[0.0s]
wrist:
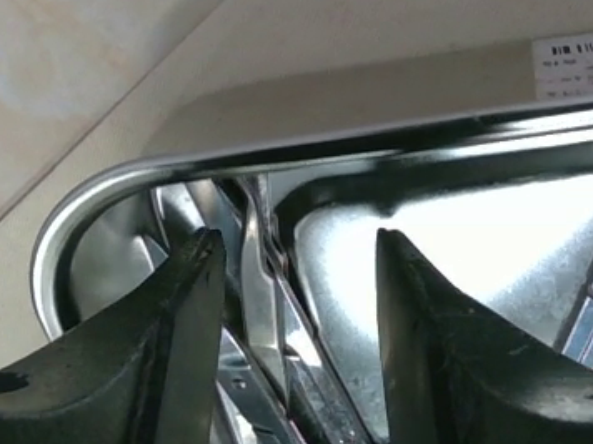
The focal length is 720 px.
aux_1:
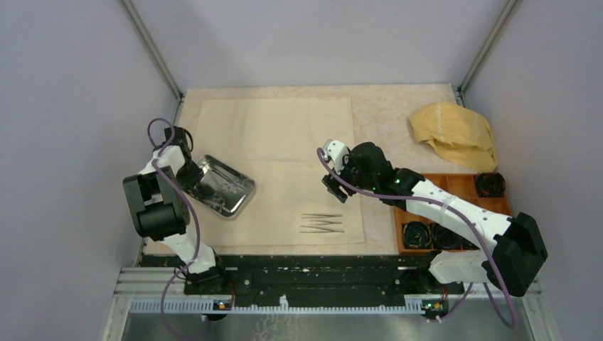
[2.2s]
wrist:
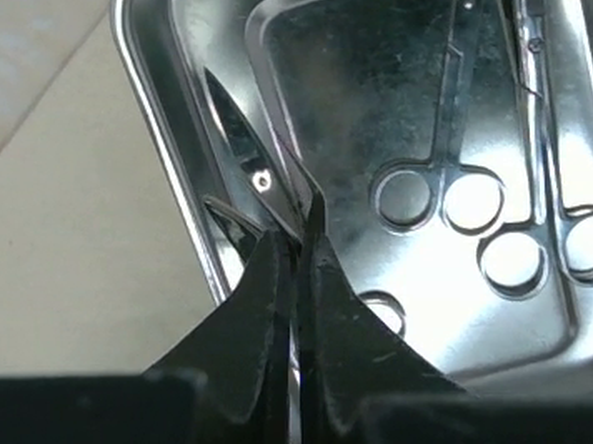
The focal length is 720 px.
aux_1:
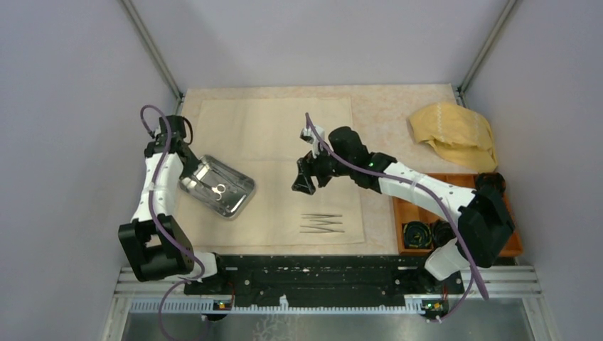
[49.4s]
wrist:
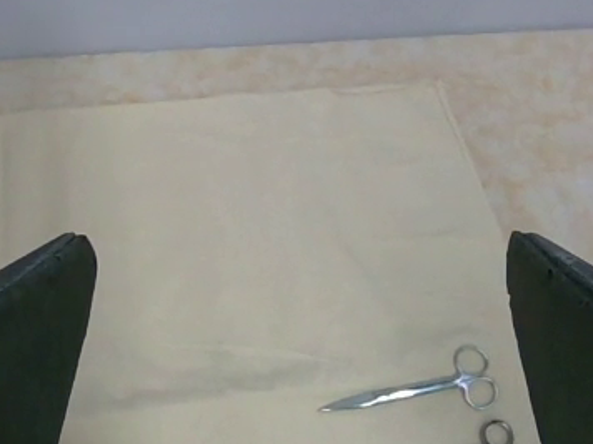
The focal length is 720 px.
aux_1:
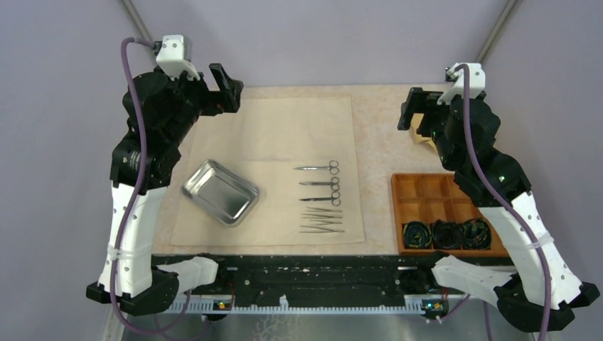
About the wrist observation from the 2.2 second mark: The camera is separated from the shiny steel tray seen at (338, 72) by 26.2 cm.
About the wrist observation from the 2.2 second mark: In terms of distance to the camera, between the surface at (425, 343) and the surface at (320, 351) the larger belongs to the surface at (425, 343).
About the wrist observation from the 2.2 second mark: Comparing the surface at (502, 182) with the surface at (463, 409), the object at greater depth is the surface at (502, 182).
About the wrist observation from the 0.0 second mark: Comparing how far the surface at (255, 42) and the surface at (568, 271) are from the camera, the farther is the surface at (568, 271).
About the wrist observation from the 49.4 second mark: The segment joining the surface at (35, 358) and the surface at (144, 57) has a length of 67.9 cm.
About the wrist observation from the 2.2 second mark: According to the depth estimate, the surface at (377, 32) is 25.5 cm from the camera.
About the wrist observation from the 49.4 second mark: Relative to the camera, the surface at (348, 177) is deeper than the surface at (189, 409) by 13.1 cm.
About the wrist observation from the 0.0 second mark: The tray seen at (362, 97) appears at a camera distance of 13.7 cm.
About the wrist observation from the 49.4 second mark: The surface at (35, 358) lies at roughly 11.9 cm from the camera.
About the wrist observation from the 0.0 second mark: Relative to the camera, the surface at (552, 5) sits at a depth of 13.3 cm.
